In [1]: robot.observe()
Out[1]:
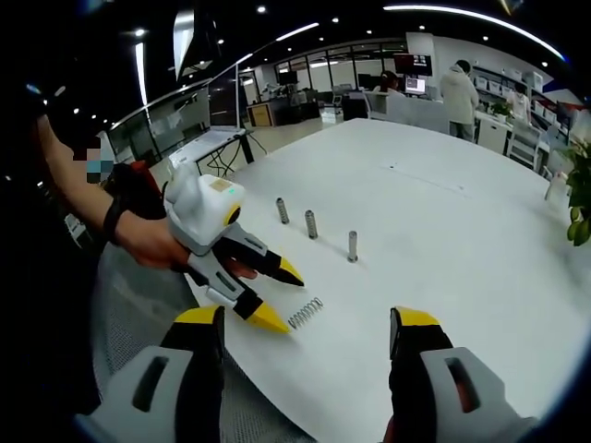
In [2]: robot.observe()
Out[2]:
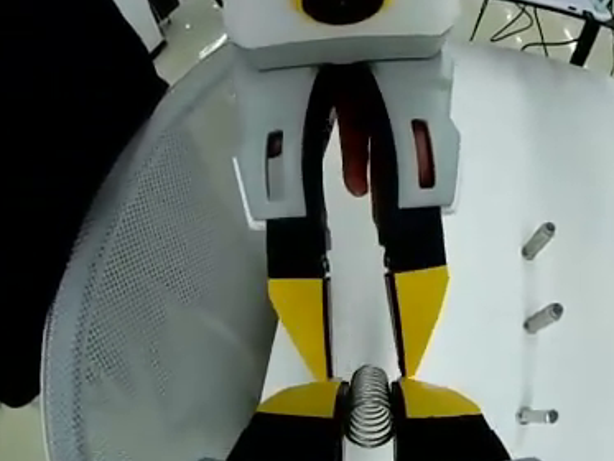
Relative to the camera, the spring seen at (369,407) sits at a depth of 10.6cm.
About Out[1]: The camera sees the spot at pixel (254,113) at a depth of 465.9cm.
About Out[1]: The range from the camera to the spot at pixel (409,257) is 28.6cm.
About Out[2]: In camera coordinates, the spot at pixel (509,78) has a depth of 43.5cm.
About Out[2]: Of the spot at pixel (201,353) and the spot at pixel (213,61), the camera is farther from the spot at pixel (201,353).
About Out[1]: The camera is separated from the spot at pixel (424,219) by 34.3cm.
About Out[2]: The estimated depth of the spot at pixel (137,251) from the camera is 27.2cm.
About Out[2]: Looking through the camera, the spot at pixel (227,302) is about 37.8cm away.
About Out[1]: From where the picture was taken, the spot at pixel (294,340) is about 22.6cm away.
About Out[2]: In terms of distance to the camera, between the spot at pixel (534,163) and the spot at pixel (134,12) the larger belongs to the spot at pixel (134,12).
